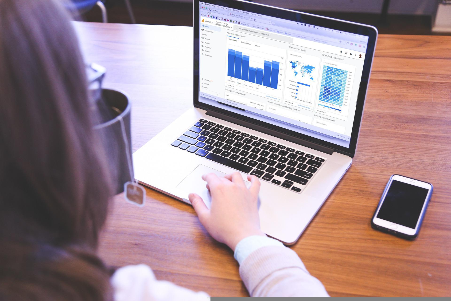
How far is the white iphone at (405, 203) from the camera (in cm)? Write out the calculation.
Edge pixels: (413, 178), (393, 235)
Real size across the line of sight ≈ 11.1 cm
Apparent size = √((413 − 393)² + (235 − 178)²) = 60 px
Focal length ≈ 380 px
Depth = focal length × real size / apparent size = 380 × 11.1 / 60 = 70.3 cm
